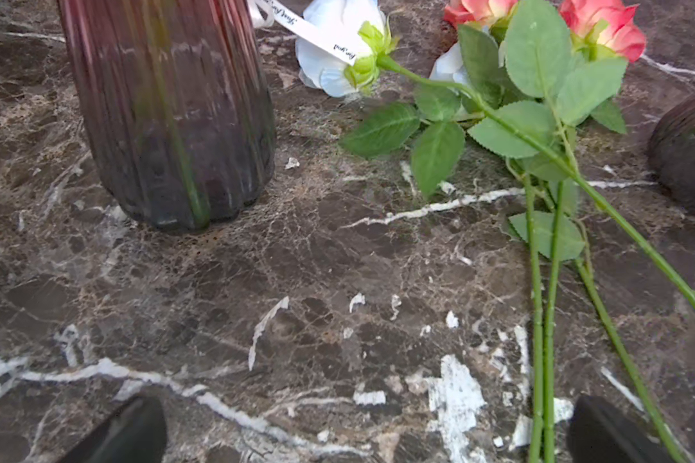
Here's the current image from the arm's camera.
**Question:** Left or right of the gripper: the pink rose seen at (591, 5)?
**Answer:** right

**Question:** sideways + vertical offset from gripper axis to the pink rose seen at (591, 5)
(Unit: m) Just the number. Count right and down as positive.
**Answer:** 0.199, -0.041

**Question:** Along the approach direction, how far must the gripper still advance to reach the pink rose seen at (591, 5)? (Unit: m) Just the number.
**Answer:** 0.337

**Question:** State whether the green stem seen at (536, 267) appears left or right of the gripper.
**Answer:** right

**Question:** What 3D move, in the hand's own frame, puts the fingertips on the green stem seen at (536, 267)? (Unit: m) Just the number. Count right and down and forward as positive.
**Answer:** 0.115, 0.096, 0.171

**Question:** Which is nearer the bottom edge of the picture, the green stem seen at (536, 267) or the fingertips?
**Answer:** the fingertips

